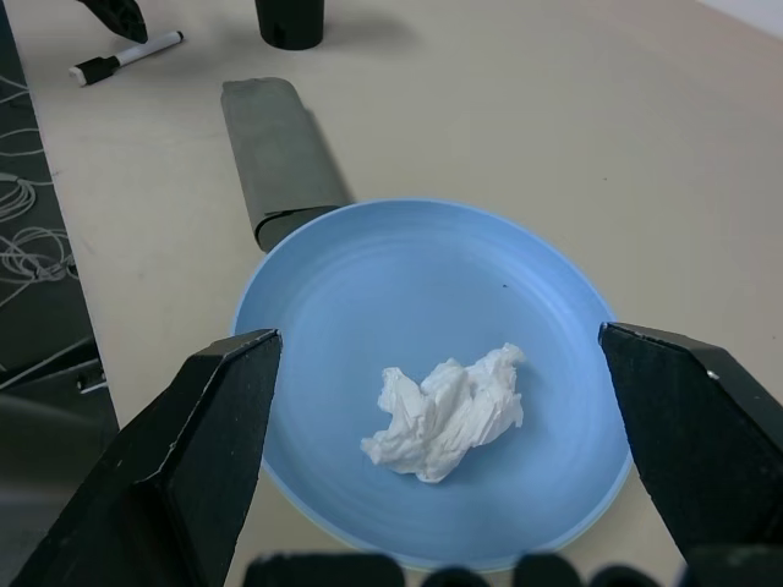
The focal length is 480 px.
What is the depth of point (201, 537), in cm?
6.5
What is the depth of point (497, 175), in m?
0.35
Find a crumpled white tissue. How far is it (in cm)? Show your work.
Position in the image: (443, 410)
Edge pixels: (375, 433), (520, 403)
Size in pixels = sqrt((520 - 375)**2 + (433 - 403)**2) = 148 px
Real size ~ 6.2 cm
Depth = focal length * real size / size in pixels = 480 * 6.2 / 148 = 20.1 cm
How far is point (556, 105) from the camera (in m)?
0.43
